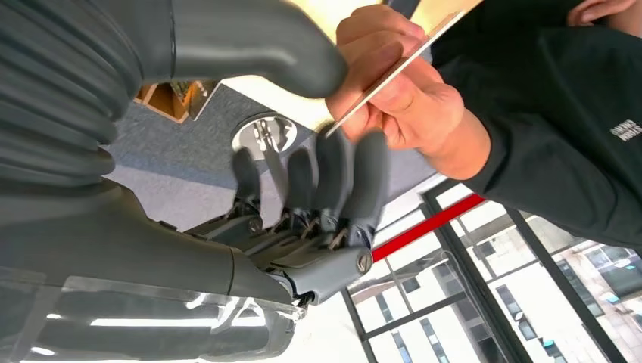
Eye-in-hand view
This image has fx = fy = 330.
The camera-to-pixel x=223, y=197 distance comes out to 2.06 meters.
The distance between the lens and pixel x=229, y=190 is 2.02 meters.
